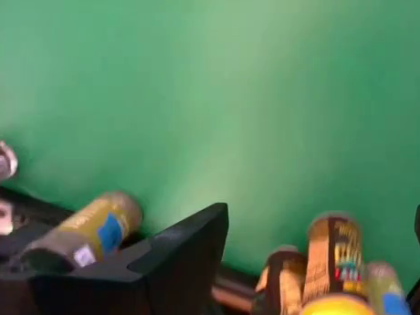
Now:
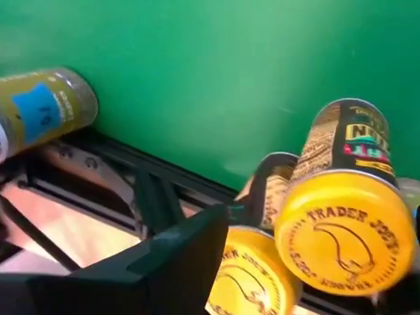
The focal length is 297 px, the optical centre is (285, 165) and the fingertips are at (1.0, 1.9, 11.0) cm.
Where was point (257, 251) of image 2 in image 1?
out of view
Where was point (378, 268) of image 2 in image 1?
out of view
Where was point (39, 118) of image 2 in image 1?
[111, 241]
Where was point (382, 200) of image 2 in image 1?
out of view
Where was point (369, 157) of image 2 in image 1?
[351, 279]
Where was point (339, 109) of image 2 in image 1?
[327, 227]
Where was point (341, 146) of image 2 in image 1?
[333, 271]
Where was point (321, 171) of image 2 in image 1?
[323, 295]
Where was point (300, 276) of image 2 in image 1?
out of view
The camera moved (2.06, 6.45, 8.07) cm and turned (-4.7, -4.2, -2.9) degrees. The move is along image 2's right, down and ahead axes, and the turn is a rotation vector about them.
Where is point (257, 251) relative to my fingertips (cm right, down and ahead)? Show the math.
In image 1: out of view, so can't triangulate
Estimated depth ≈ 12.2 cm
Right of the camera = (x - centre x) * depth / focal length = (257 - 285) * 12.2 / 297 = -1.2 cm
Down from the camera = (y - centre y) * depth / focal length = (251 - 165) * 12.2 / 297 = 3.5 cm
From the fingertips = (right, down, depth) - fingertips = (-1.2, 3.5, 12.2) - (1.0, 1.9, 11.0) = (-2.2, 1.6, 1.2) cm
If I closed now, would that point be between the fingertips? no
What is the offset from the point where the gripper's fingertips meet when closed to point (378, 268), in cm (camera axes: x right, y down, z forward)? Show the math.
In image 1: out of view, so can't triangulate
Estimated depth ≈ 9.7 cm
Right of the camera = (x - centre x) * depth / focal length = (378 - 285) * 9.7 / 297 = 3.0 cm
Down from the camera = (y - centre y) * depth / focal length = (268 - 165) * 9.7 / 297 = 3.4 cm
From the fingertips = (right, down, depth) - fingertips = (3.0, 3.4, 9.7) - (1.0, 1.9, 11.0) = (2.0, 1.5, -1.3) cm
If I closed now, would that point be between the fingertips? maybe
